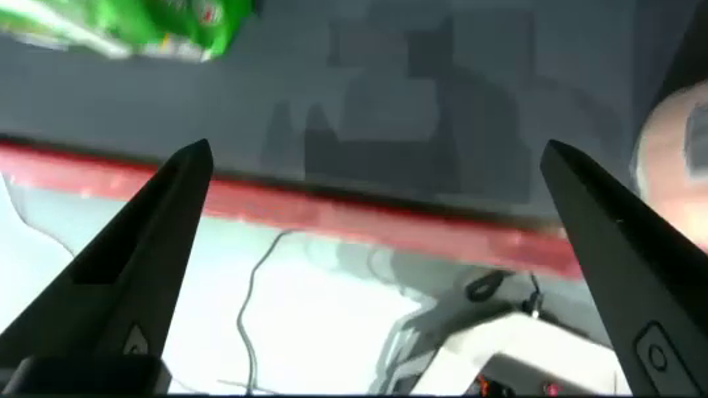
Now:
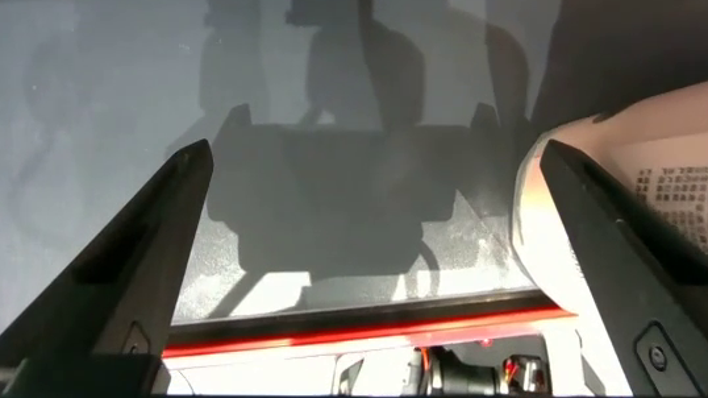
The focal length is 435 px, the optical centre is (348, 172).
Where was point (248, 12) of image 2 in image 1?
out of view
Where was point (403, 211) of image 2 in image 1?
[597, 151]
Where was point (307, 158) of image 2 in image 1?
[527, 93]
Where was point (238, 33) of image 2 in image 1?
out of view
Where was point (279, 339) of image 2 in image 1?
[476, 223]
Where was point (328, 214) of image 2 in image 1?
[535, 138]
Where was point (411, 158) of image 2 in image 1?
[612, 111]
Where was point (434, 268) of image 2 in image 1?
hidden
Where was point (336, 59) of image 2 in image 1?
[566, 24]
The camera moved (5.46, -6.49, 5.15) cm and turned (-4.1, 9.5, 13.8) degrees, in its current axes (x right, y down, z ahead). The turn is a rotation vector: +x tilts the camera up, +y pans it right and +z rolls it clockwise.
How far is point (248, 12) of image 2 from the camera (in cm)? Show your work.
Same point in image 1: out of view, so can't triangulate
Depth by eye ≈ 16.9 cm
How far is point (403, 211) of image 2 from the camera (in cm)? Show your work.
Same point in image 1: (597, 151)
Lens distortion: small
Corrected for the turn = (597, 151) rotated by (4.1, -9.5, -13.8) degrees = (497, 76)
Shift in y = 76 - 211 = -135 px
Pixels from centre = 76 - 172 = -96 px
Depth = (focal length · move down - pixels from centre · move ahead) / shift = (435 · (-6.49) - (-96) · 5.15) / (-135) = (-2823.15 - (-494.4)) / (-135) = -2328.75 / (-135) = 17.2 cm
